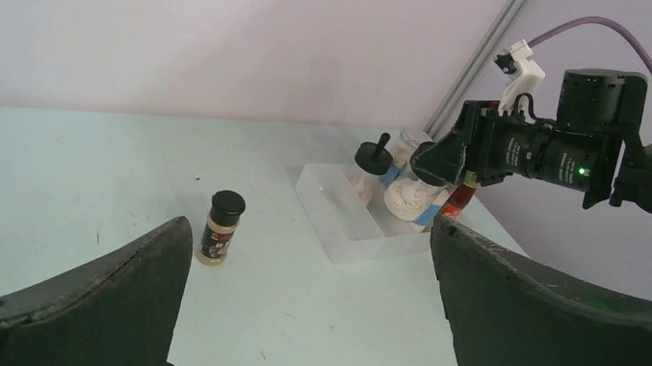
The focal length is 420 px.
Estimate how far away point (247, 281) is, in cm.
54.9
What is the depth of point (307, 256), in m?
0.624
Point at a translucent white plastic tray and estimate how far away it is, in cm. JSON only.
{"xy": [396, 241], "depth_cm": 66.7}
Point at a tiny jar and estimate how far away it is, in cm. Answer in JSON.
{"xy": [226, 212], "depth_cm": 48.7}
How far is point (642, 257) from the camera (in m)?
0.748
